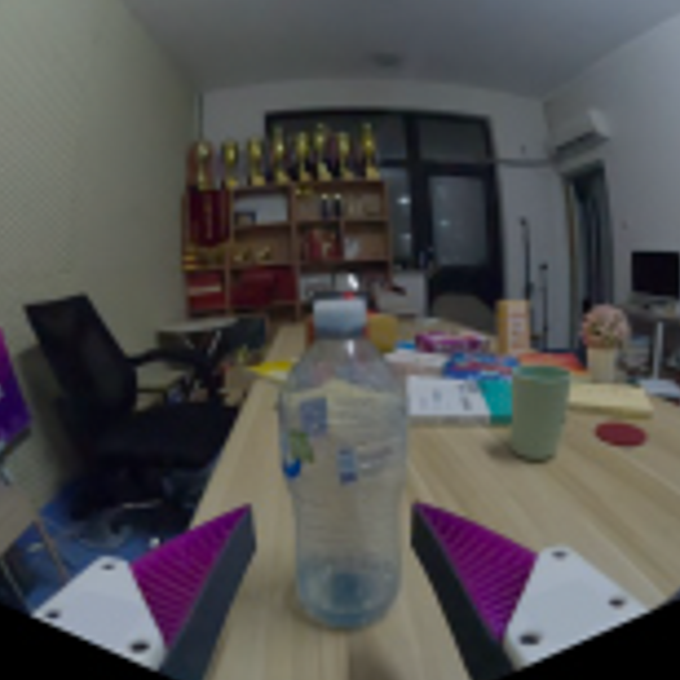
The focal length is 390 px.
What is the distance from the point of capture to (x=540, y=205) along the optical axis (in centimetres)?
363.1

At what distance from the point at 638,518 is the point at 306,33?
352.7 cm

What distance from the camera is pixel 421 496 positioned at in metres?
0.38

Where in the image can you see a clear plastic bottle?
(342, 465)

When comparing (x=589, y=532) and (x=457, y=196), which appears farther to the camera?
(x=457, y=196)

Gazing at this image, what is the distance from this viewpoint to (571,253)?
367.2cm

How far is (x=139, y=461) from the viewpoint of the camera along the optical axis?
3.736 feet

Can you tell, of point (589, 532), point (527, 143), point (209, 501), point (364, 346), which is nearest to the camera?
point (364, 346)

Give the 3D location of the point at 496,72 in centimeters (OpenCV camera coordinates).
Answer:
(158.8, -275.1, 295.4)

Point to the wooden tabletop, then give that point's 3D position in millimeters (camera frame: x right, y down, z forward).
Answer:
(638, 510), at (314, 172, 278)

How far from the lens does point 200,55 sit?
248.4 cm

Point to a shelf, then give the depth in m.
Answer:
[284, 214], 3.454 m

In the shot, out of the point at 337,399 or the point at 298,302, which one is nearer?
the point at 337,399

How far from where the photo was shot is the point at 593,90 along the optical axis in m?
2.39

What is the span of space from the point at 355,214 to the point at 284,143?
1012 millimetres

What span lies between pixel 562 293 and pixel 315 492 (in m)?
4.43

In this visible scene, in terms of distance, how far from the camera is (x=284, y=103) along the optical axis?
3348 mm

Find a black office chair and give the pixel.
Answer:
[108, 390]

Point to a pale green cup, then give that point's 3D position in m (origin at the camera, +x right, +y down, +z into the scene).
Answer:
[540,412], at (0.245, 0.086, 0.420)

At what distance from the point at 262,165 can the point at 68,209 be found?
2.15m

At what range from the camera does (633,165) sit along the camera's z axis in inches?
87.81

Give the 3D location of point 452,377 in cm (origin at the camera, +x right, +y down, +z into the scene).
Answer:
(23.4, 7.6, 77.6)
